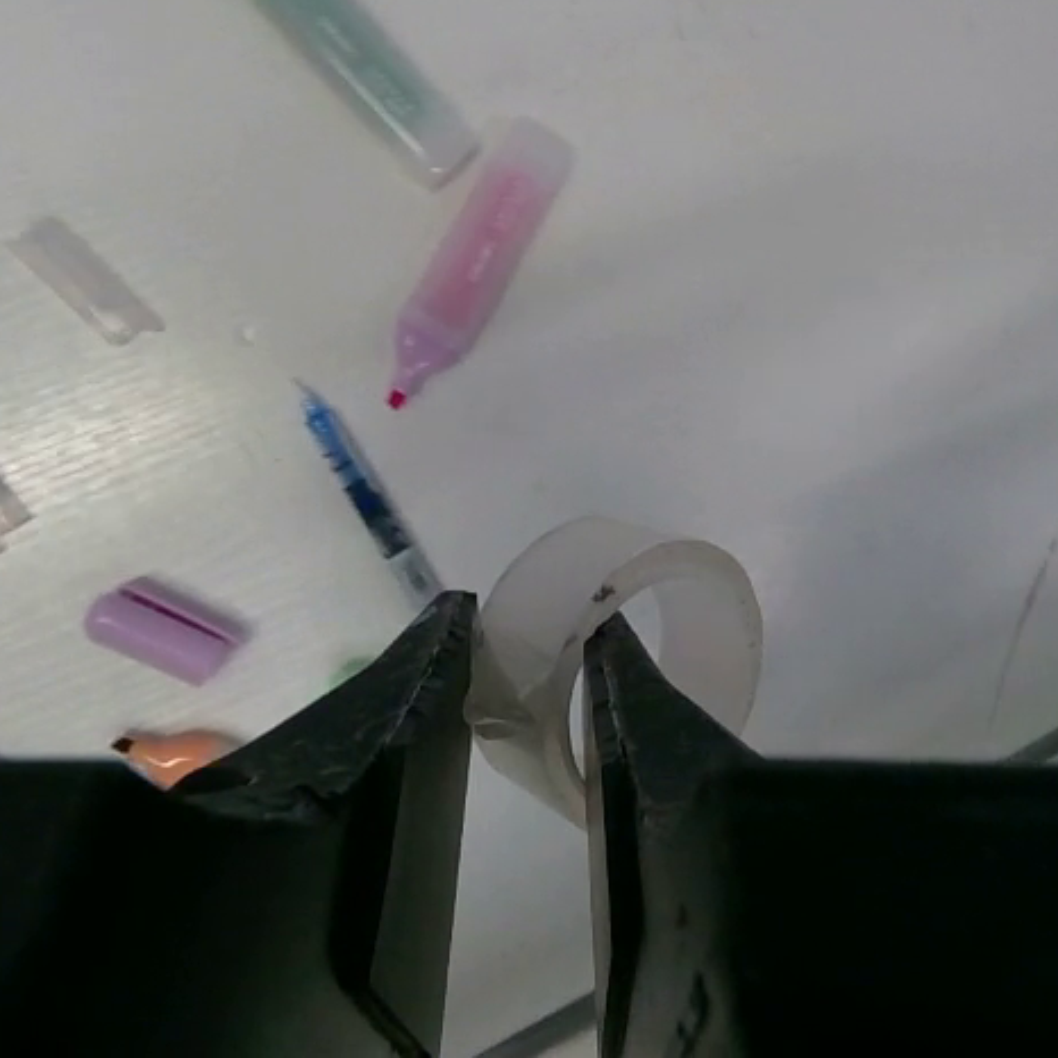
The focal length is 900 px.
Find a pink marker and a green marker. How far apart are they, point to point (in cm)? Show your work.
Pink marker: pixel (452, 307), depth ≈ 28.9 cm
Green marker: pixel (305, 1), depth ≈ 26.4 cm
Gap in the image plane ≈ 9.6 cm
Depth gap = 28.9 - 26.4 = 2.5 cm
Distance = √(gap in the image plane² + depth gap²) = √(9.6² + 2.5²) = 9.9 cm
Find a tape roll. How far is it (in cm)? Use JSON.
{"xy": [593, 564], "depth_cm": 13.6}
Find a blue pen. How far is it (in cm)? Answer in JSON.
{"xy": [355, 477], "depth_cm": 29.3}
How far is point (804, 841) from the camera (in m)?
0.033
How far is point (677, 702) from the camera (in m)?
0.098
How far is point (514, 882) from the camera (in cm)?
33.4
